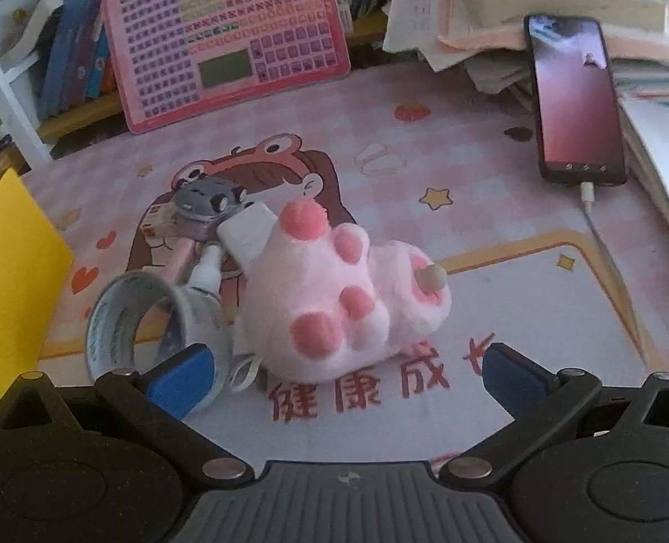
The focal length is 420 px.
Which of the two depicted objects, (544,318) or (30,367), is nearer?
(544,318)

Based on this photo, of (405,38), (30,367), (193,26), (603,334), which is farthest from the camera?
(193,26)

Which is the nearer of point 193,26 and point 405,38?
point 405,38

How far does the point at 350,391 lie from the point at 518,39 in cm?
32.2

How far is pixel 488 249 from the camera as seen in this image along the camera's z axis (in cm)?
27.3

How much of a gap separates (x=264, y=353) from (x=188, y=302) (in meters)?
0.051

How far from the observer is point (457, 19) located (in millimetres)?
352

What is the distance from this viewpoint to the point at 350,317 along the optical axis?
0.185m

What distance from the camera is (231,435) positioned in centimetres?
22.5

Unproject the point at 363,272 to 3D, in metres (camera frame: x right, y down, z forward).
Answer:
(0.014, 0.000, 0.197)

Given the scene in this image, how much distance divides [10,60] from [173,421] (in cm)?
70.4

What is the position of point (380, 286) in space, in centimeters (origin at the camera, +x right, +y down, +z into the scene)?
(2.2, 0.7, 19.8)

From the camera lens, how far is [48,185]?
1.638 feet

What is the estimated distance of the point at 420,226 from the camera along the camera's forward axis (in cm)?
29.9

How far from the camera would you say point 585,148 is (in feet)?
0.893

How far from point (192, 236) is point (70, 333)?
14.1 cm

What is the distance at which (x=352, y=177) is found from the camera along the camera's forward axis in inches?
13.89

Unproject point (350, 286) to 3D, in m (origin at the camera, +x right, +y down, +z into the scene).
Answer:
(0.007, 0.007, 0.191)

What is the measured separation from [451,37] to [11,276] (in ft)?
1.459

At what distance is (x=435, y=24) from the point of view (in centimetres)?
36.2

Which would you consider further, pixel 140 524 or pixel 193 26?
pixel 193 26

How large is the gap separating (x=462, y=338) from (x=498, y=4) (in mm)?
303

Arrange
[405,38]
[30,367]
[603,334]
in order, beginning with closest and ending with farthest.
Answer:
1. [603,334]
2. [30,367]
3. [405,38]
